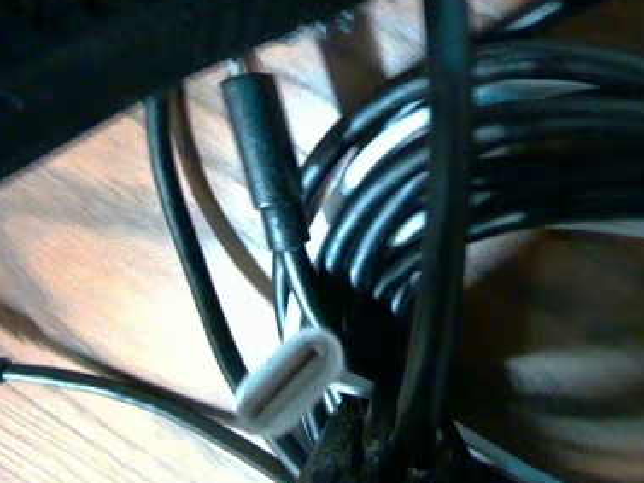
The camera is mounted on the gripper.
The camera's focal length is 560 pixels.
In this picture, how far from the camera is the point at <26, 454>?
181 mm

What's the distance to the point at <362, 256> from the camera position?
96 mm

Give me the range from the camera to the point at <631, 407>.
93 mm

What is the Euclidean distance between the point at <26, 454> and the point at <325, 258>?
139 mm

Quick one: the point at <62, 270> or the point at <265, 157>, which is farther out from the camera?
The point at <62, 270>

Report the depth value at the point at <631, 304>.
86 mm

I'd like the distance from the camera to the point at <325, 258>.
99 mm

